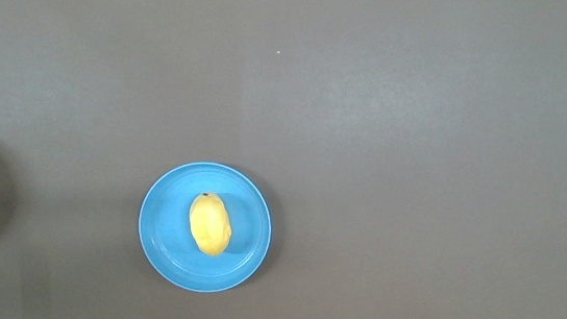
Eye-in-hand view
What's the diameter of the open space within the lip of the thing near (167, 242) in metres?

0.185

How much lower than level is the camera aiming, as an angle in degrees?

86

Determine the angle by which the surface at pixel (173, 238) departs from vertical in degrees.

86

